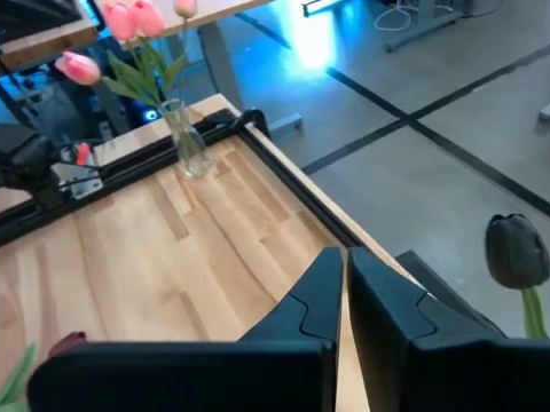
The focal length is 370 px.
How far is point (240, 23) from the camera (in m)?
3.467
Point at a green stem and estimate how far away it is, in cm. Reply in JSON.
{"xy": [529, 295], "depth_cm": 23.0}
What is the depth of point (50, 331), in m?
0.527
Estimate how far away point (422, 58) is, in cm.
258.5
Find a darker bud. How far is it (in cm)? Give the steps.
Pixel: (517, 255)
Opposite edges: (514, 214), (521, 289)
Size in the image = √((521 − 514)² + (289 − 214)²) = 75 px
Actual size ≈ 4.3 cm
Distance = focal length × actual size ÷ size in the image = 370 × 4.3 ÷ 75 = 21.2 cm
